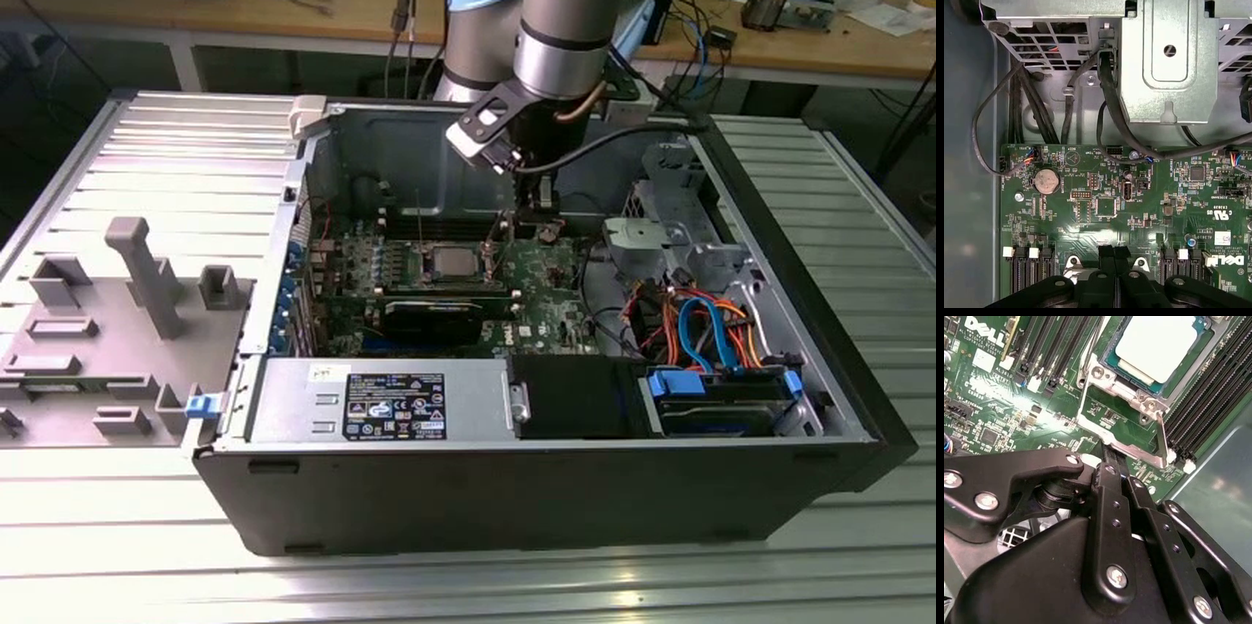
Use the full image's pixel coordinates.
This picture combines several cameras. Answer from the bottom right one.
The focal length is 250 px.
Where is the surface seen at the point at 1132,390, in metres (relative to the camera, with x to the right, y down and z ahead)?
(0.025, -0.057, 0.183)

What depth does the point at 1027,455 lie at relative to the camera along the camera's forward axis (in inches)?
3.86

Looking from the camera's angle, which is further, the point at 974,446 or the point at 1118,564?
the point at 974,446

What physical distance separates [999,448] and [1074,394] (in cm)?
7.7

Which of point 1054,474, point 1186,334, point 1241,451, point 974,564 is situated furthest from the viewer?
point 1241,451

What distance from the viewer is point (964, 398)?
18.3cm

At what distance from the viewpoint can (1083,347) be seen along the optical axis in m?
0.170

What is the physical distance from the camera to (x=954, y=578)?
0.061 meters

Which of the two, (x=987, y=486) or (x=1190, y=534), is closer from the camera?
(x=987, y=486)

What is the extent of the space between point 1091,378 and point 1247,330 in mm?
109

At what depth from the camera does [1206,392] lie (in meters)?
0.191

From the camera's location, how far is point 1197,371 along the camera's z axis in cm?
18.3

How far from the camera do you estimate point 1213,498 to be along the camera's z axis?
19.3 cm

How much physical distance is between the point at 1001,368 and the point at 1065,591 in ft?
0.537

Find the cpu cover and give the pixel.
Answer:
(1124, 443)

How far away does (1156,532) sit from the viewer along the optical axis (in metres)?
0.090

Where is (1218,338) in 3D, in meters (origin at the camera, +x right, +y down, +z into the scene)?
(0.082, -0.089, 0.173)

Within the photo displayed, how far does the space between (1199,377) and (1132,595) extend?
17.1 centimetres
